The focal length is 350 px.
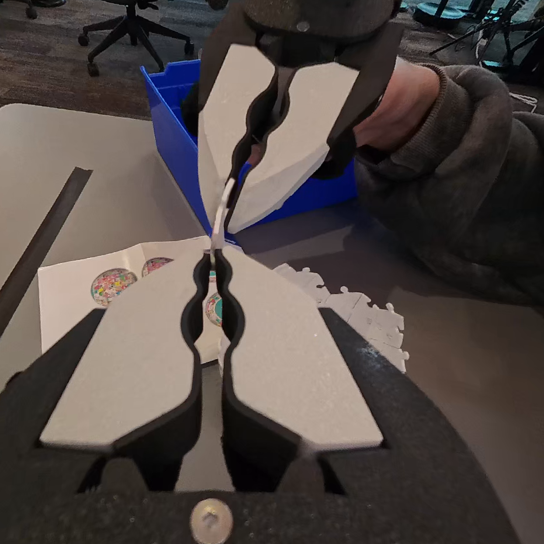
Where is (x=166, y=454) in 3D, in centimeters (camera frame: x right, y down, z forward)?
(-2.2, 3.7, 6.7)

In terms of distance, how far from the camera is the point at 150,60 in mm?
2056

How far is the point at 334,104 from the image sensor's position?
6.42 inches

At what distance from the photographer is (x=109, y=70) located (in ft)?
6.26

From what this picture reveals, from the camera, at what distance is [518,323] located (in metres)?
0.40

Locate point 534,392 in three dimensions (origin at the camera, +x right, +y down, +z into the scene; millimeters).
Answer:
(226, 107, 355)

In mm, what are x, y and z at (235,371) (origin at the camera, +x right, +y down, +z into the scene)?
(-9, 22, 76)

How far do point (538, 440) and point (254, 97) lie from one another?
35.1cm

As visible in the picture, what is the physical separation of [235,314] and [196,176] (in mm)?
291

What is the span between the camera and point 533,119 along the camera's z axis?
0.37 metres

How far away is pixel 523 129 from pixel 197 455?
0.39 m

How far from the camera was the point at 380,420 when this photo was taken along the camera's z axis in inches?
2.77

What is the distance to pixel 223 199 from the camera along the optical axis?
5.77 inches

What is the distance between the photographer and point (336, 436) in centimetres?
6.6

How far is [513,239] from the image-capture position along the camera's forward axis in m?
0.39
